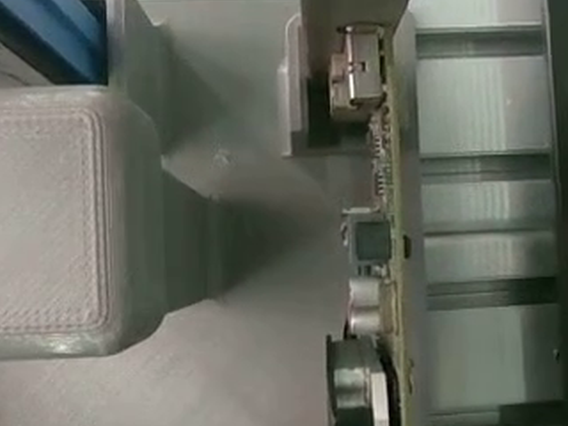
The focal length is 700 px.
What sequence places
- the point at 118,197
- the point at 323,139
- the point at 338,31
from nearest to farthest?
the point at 118,197, the point at 338,31, the point at 323,139

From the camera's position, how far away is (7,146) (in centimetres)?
7.5

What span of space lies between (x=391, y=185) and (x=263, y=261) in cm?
8.6

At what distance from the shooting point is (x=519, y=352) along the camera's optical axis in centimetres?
21.5

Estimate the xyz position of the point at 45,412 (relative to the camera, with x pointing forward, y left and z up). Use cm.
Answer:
(21.4, 7.1, -6.0)

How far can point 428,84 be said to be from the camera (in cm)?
22.2

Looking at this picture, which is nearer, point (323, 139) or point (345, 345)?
point (345, 345)

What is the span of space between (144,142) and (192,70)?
141mm

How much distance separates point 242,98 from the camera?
0.219 m

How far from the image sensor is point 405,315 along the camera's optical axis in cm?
13.4

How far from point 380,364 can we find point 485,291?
91mm

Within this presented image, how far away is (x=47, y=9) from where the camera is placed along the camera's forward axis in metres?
0.151

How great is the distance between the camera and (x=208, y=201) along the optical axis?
215 millimetres

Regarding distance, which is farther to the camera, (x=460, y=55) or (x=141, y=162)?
(x=460, y=55)

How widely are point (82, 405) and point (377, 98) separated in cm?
13.6

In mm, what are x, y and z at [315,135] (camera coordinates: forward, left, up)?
(202, -9, 22)

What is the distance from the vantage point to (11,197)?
7.5 centimetres

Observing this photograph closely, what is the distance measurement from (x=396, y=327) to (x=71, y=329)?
0.074m

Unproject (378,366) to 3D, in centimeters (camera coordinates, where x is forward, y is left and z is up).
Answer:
(13.7, -1.9, -3.1)

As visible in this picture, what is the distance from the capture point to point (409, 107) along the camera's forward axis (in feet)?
0.706

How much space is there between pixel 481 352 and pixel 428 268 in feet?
0.103

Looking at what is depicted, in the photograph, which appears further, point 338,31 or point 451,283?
point 451,283

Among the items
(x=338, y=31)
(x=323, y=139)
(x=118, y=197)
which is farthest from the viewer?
(x=323, y=139)
